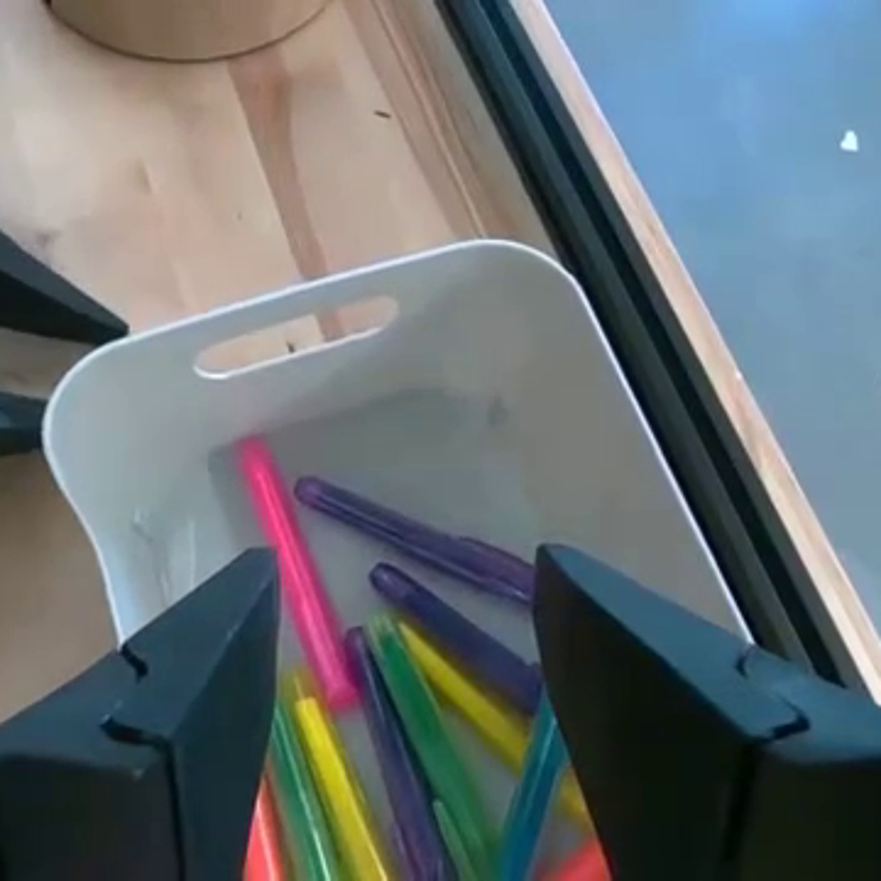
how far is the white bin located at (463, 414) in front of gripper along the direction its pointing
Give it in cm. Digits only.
15.6

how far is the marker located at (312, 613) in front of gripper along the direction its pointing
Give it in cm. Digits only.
11.3

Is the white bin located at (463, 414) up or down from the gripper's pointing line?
down

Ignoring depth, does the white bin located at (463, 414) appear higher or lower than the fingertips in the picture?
higher

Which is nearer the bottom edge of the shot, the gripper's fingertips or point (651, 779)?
point (651, 779)

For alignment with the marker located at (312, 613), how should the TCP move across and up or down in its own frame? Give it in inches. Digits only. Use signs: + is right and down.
(-0.8, +3.1)

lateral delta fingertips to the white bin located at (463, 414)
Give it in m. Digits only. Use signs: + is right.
+0.030

